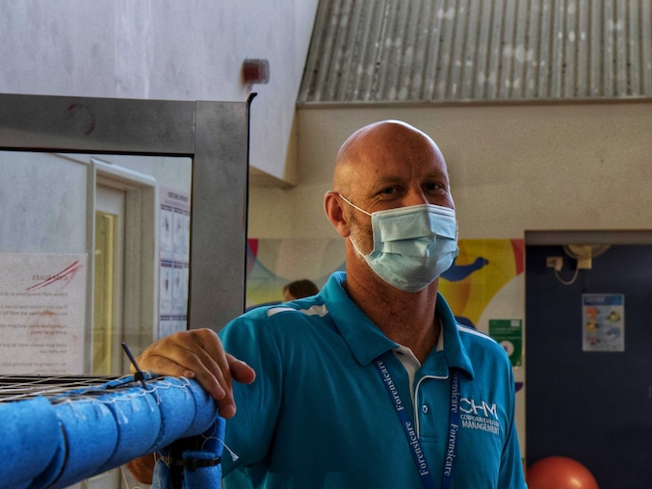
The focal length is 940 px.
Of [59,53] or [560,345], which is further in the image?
[560,345]

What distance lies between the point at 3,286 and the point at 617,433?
20.8ft

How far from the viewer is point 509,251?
542 centimetres

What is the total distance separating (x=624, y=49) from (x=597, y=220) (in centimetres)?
107

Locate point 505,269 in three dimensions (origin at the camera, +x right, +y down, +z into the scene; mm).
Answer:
(1032, 142, 5408)

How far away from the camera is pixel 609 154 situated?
5338mm

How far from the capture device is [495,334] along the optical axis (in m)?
5.39

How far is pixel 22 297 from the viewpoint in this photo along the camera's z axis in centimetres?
201

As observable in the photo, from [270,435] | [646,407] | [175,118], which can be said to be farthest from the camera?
[646,407]

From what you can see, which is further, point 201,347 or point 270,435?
point 270,435

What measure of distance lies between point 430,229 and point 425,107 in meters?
3.93

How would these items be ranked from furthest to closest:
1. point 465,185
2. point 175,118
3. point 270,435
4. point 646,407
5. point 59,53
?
1. point 646,407
2. point 465,185
3. point 59,53
4. point 175,118
5. point 270,435

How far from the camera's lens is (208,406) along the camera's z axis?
954 mm

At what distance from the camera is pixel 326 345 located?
151 cm

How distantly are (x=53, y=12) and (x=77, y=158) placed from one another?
784 millimetres

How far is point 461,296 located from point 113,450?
4809 millimetres

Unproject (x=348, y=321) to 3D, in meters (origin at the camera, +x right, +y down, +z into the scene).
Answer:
(0.04, 0.13, 1.54)

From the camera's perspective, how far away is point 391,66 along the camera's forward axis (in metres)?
5.77

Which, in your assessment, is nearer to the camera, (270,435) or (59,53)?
(270,435)

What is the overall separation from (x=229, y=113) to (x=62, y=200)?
692mm

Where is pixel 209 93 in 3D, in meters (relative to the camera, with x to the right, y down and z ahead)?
(-0.53, -0.68, 4.24)

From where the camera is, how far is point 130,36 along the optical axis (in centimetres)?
326

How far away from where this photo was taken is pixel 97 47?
9.75 feet
